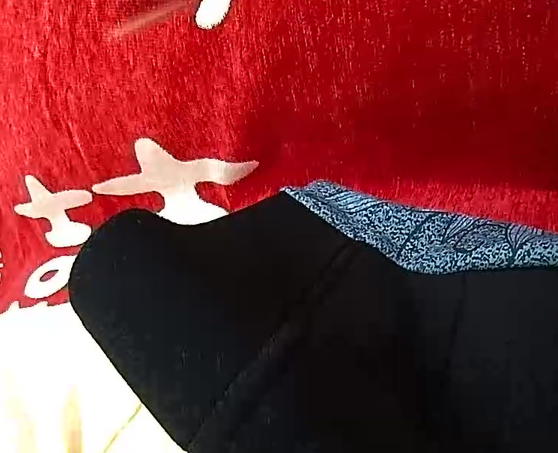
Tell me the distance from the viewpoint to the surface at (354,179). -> The surface at (354,179) sits 28.6 centimeters from the camera.
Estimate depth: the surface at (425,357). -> Measured from the camera, the surface at (425,357) is 16.3 centimeters away.
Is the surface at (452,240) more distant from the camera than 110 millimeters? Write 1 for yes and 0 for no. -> 1
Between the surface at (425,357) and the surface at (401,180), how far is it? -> The distance separating the surface at (401,180) and the surface at (425,357) is roughly 13.7 centimeters.
